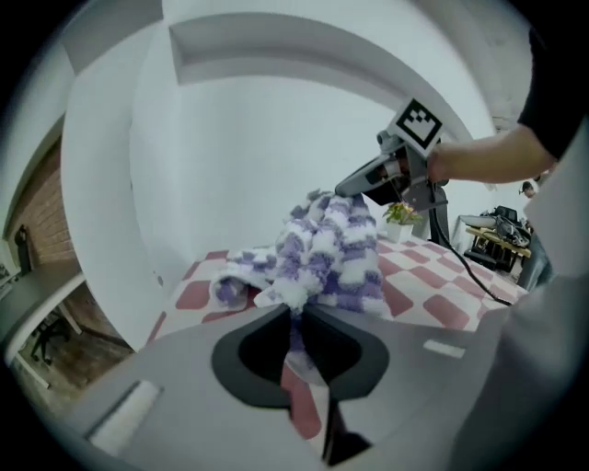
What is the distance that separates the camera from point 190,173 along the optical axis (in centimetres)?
35.4

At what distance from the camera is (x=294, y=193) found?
45.6 centimetres

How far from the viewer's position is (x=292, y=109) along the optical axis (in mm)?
365

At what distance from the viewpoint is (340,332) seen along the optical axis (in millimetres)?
61

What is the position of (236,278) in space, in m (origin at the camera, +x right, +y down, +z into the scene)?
(-0.090, 0.067, 0.201)

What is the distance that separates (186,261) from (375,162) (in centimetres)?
55.9

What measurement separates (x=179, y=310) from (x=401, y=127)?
1.387ft

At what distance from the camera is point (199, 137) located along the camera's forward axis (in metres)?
0.326

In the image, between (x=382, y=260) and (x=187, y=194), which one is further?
(x=187, y=194)

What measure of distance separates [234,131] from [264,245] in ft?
1.275

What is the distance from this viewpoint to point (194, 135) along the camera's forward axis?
0.320m

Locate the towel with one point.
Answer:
(328, 254)

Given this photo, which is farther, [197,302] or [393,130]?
[197,302]

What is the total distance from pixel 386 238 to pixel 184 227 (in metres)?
0.717

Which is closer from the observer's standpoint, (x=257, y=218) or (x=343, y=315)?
(x=343, y=315)

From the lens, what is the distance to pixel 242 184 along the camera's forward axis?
0.408 m

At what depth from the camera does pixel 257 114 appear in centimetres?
34.7

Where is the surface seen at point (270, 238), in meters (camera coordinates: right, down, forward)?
(-0.084, 0.013, 0.479)
